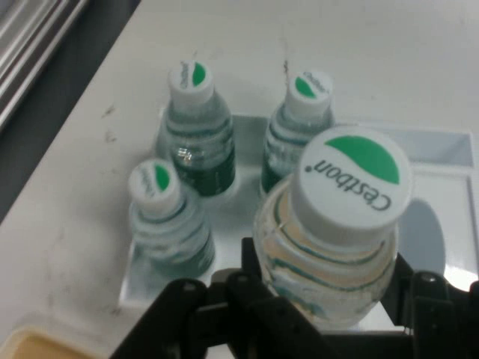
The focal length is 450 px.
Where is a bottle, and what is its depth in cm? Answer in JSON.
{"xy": [304, 114], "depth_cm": 32.3}
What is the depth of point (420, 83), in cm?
53.9
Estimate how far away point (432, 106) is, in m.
0.524
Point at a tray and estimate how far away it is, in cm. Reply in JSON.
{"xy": [438, 226], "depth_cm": 38.9}
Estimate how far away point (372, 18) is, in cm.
58.5
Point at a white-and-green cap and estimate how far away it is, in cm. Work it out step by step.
Pixel: (352, 182)
Opposite edges: (329, 242), (374, 132)
Size in the image = √((374 − 329)² + (242 − 132)²) = 119 px
True size ≈ 3.4 cm
Depth = focal length × true size / size in the image = 450 × 3.4 / 119 = 12.9 cm
